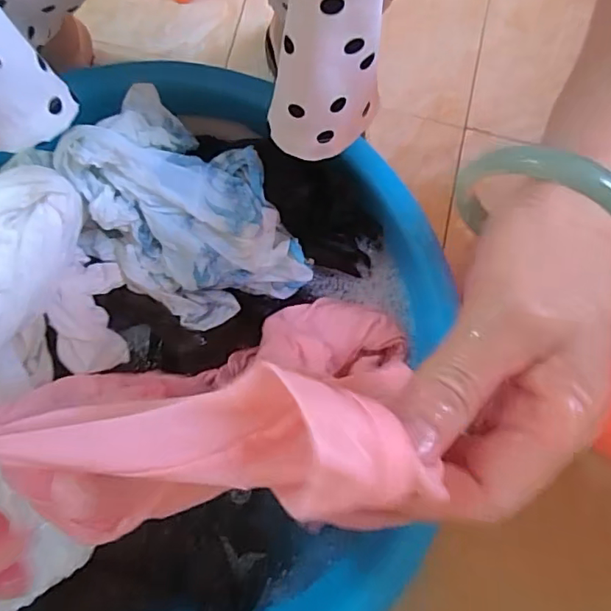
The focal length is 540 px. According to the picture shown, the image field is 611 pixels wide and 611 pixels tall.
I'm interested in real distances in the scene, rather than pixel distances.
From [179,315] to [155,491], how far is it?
0.718 ft

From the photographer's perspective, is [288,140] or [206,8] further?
[206,8]

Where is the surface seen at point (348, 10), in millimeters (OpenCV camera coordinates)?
(21, -150, 263)

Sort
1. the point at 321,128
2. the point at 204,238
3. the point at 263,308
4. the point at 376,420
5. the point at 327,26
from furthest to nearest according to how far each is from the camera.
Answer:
the point at 263,308 > the point at 204,238 > the point at 321,128 > the point at 327,26 > the point at 376,420

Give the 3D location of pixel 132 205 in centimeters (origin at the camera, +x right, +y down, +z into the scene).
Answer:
(-13.3, -7.8, 39.8)

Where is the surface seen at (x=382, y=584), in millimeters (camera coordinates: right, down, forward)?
(55, 204, 424)

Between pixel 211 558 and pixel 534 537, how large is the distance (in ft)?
1.297

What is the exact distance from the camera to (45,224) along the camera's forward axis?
14.41 inches

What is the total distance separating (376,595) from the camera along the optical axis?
422 millimetres

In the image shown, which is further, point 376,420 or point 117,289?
point 117,289

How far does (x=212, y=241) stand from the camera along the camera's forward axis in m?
0.414

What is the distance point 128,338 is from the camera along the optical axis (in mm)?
457

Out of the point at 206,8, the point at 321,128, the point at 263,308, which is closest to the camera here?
the point at 321,128

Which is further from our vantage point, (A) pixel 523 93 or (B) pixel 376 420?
(A) pixel 523 93

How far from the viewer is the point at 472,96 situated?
0.654 meters

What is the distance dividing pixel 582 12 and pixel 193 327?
0.620 m

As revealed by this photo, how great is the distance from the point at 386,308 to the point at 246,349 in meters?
0.126

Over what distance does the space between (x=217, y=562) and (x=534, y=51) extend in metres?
0.662

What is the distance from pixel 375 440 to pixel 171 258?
12.28 inches

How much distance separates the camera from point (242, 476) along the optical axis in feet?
0.512

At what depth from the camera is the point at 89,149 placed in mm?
362

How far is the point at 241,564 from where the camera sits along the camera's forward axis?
1.469 ft

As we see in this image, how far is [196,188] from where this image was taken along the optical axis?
403 millimetres
